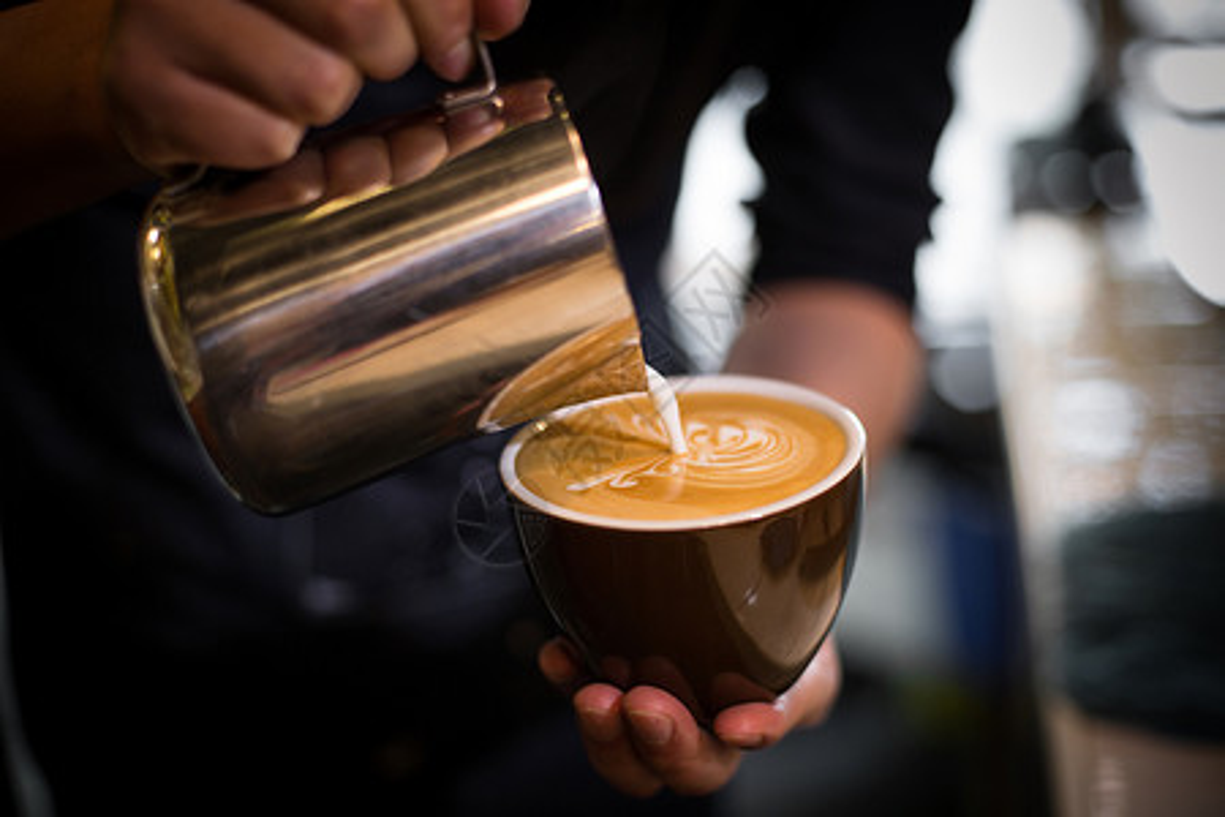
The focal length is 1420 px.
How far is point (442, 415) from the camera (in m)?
0.348
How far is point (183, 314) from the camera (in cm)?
33.5
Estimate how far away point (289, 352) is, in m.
0.338
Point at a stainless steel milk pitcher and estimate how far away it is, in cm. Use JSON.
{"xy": [387, 295], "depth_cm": 33.9}
